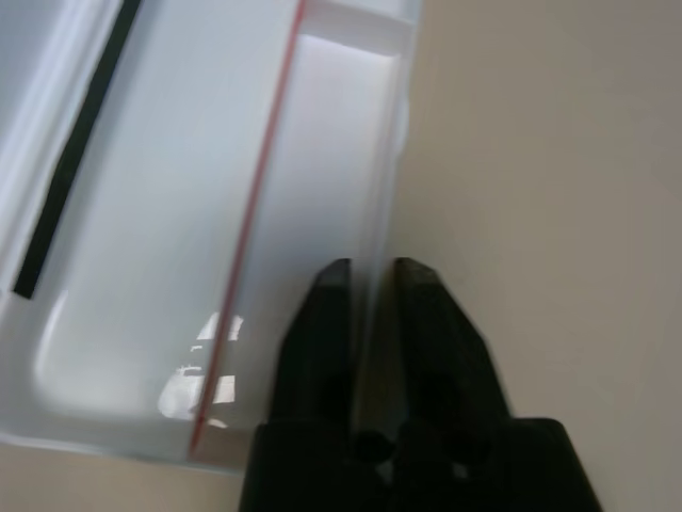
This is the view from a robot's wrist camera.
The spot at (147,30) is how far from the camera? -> roughly 13.8 centimeters
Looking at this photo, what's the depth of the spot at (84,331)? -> roughly 11.7 centimeters
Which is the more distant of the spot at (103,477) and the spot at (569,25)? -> the spot at (569,25)
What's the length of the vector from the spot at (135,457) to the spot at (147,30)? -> roughly 13.2 centimeters
